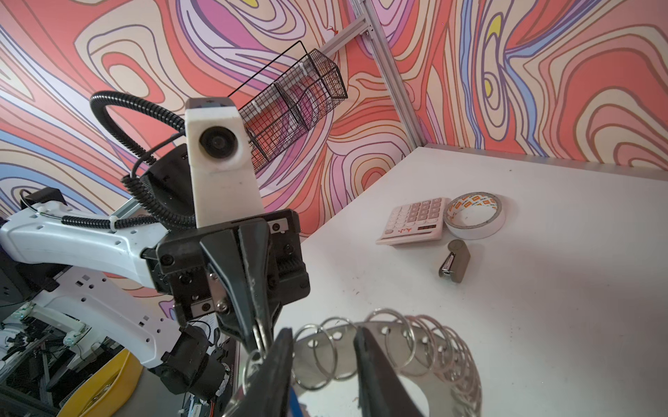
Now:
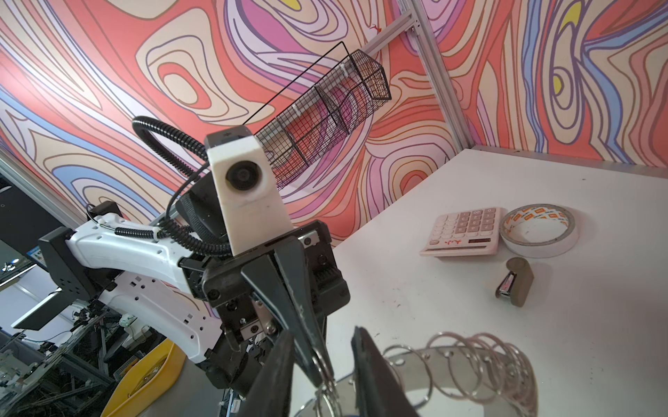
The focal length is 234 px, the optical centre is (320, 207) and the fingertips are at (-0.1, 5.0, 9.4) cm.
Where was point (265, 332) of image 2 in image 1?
[216, 310]
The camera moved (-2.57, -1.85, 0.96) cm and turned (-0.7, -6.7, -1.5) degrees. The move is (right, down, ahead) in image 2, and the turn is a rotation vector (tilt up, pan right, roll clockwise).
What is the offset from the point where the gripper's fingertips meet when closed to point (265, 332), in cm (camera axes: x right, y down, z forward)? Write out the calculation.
Same point in image 1: (216, 310)
Lens distortion: small
Corrected for the turn = (216, 310) rotated by (0.7, 6.7, 1.5) degrees = (245, 300)
Disparity in y = 300 - 332 = -32 px
Pixels from centre = 300 - 207 = 93 px
Depth = (focal length × move down - pixels from centre × move ahead) / disparity = (234 × (-1.85) - 93 × 0.96) / (-32) = (-432.9 - 89.28) / (-32) = -522.18 / (-32) = 16.3 cm
Right of the camera ≈ -3.8 cm
Down from the camera ≈ 8.2 cm
From the fingertips = (right, down, depth) - fingertips = (-3.8, 8.2, 16.3) - (-0.1, 5.0, 9.4) = (-3.7, 3.2, 6.9) cm
Would the fingertips close on that exact spot? no
